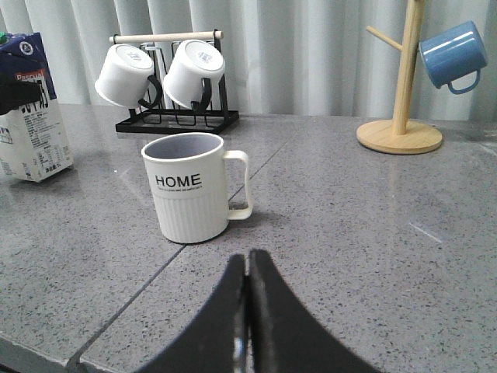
Width of the white mug at x=197, y=65 please. Answer in a sentence.
I'd say 0.084 m.
How far does the white mug at x=197, y=65 sit from the cup at x=183, y=162? Answer in a sentence.
It comes to 0.313 m.
How far apart, point to point, are the wooden mug tree at x=399, y=135 and the black rack at x=163, y=120? Tell me briefly.
Approximately 0.463 m.
